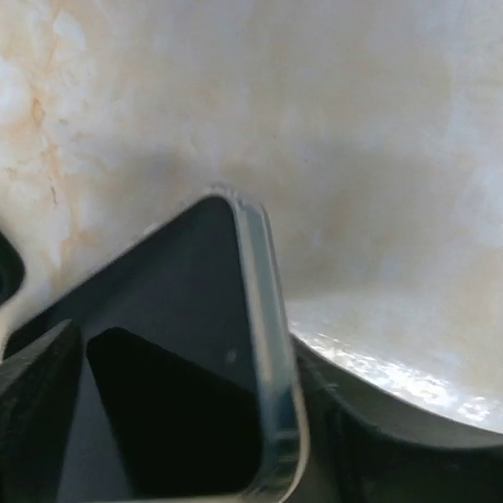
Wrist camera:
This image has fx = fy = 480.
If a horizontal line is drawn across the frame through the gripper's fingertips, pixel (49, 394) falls below it.
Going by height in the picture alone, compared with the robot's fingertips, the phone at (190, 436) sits lower.
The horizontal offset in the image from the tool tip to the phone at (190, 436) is 0.2 inches to the right.
